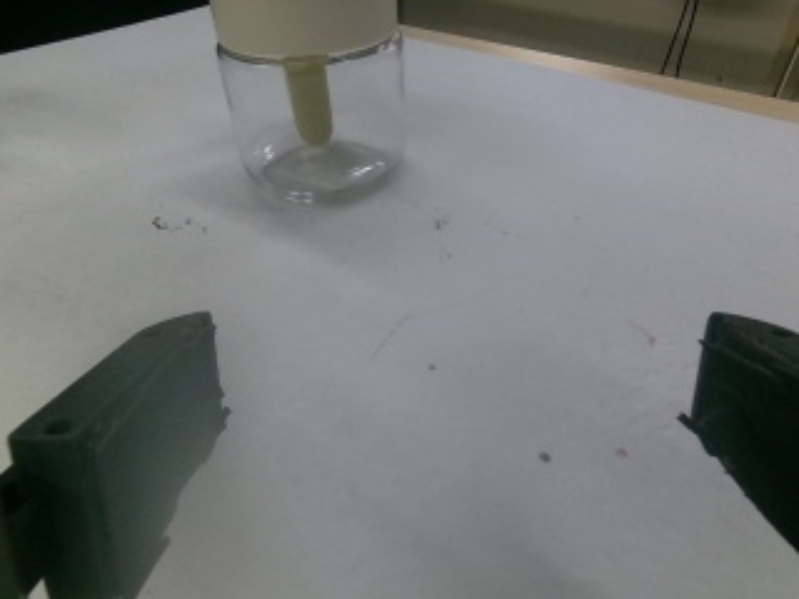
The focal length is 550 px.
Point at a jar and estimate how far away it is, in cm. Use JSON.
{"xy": [308, 53], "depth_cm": 21.7}
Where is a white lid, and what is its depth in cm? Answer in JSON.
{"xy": [265, 28], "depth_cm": 21.1}
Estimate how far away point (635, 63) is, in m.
1.361
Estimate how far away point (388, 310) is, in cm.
20.3
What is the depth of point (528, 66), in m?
0.409
